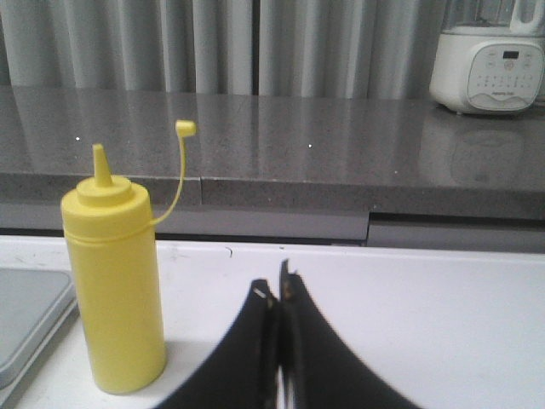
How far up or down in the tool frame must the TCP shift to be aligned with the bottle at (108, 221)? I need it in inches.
down 1.9
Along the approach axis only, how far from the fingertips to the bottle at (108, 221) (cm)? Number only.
16.6
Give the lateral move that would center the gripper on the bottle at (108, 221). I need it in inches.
left 4.5
